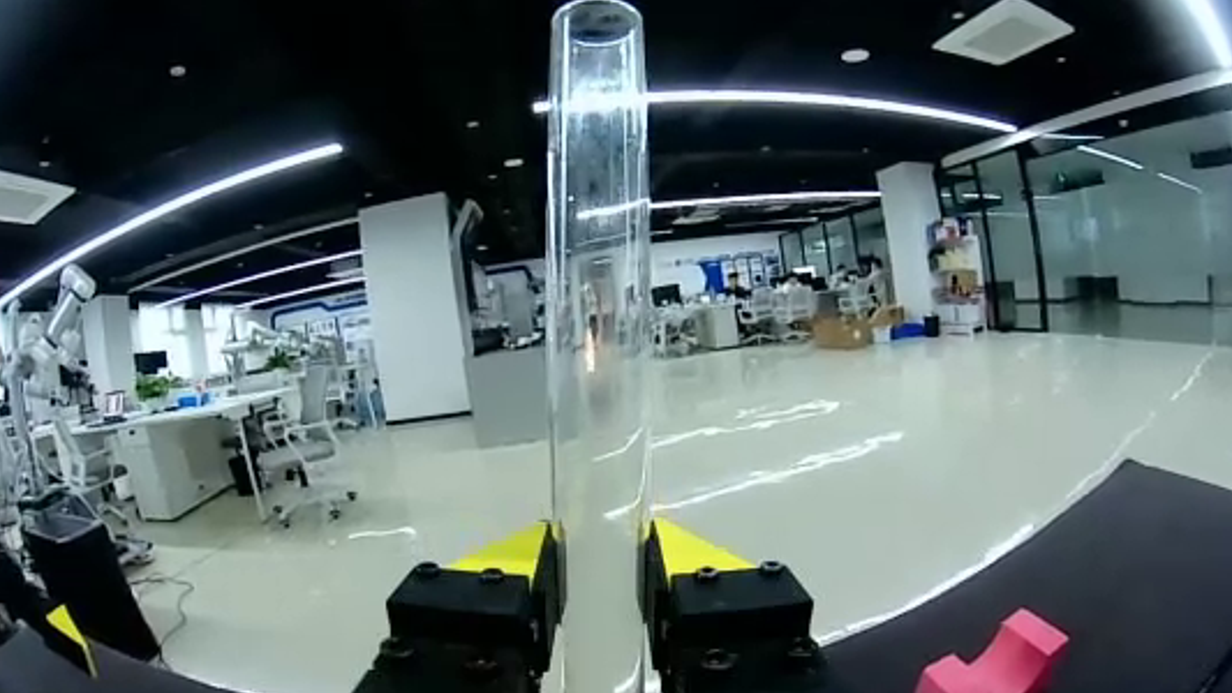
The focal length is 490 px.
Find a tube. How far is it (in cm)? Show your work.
Location: (595, 86)
Edges: (551, 400), (646, 400)
Span in pixels = 646 - 551 = 95 px
Actual span ≈ 1.9 cm
Distance = focal length * actual span / span in pixels = 490 * 1.9 / 95 = 9.8 cm
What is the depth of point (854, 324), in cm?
537.4
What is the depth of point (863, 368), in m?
4.41
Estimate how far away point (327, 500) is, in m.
2.52
